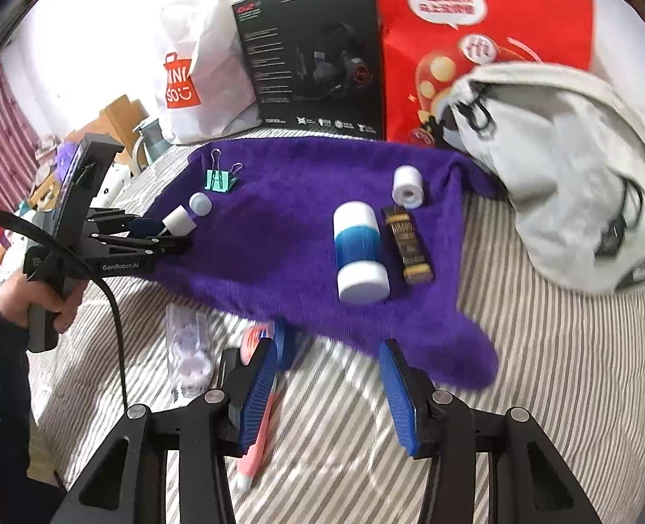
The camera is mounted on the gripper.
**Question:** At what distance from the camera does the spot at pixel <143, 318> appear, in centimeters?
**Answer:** 22.8

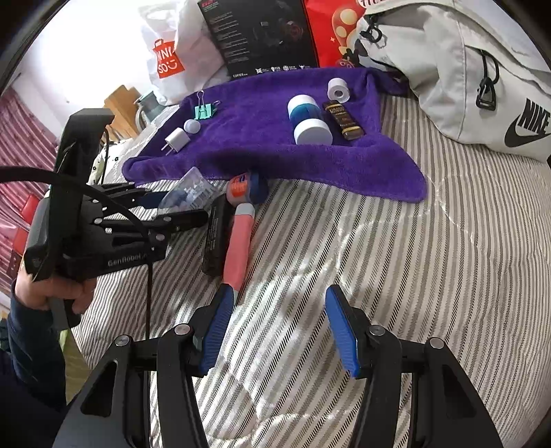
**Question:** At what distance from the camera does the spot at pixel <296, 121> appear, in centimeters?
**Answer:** 19.1

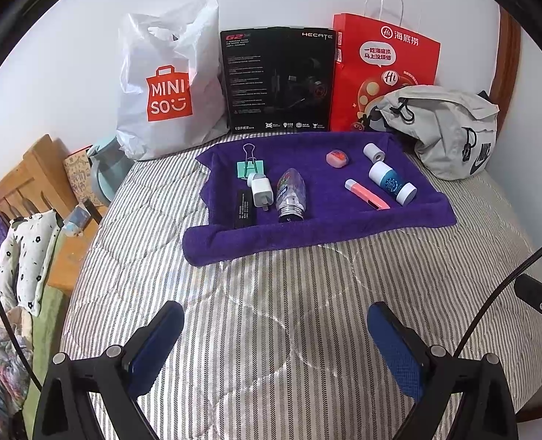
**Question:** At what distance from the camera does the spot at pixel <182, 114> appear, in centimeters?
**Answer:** 35.5

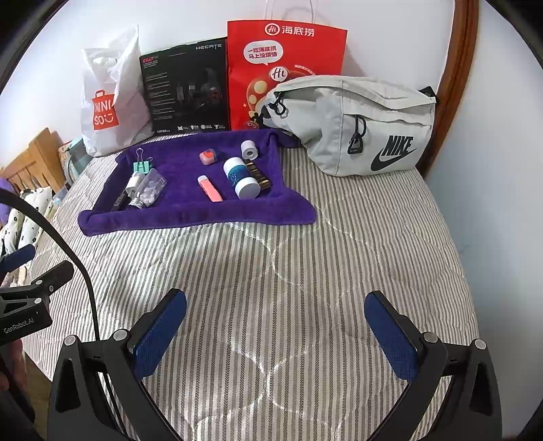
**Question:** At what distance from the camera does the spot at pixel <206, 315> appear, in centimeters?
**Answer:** 21.6

